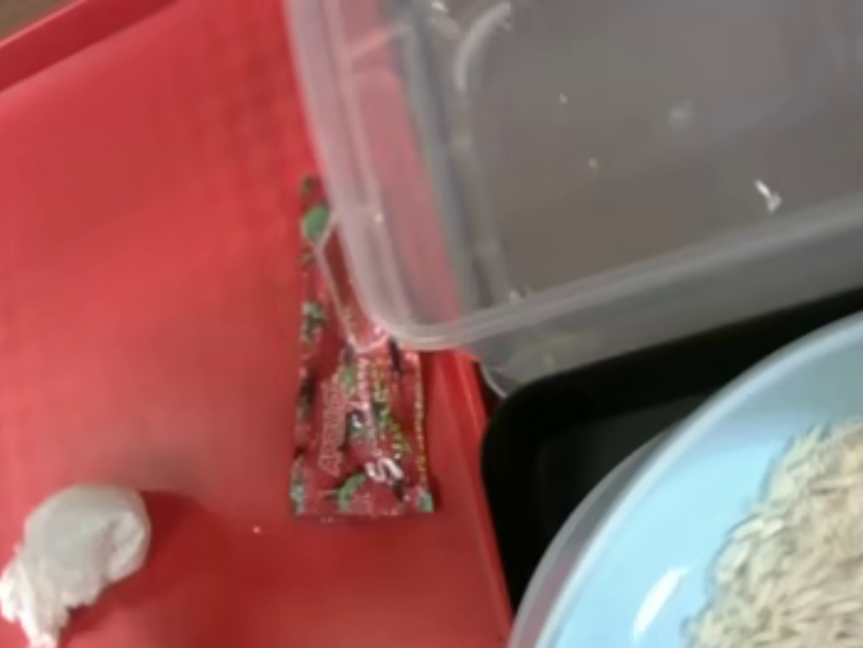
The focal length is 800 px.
Looking through the camera, the white tissue is about 30.1 cm away.
The estimated width of the white tissue is 3.9 cm.
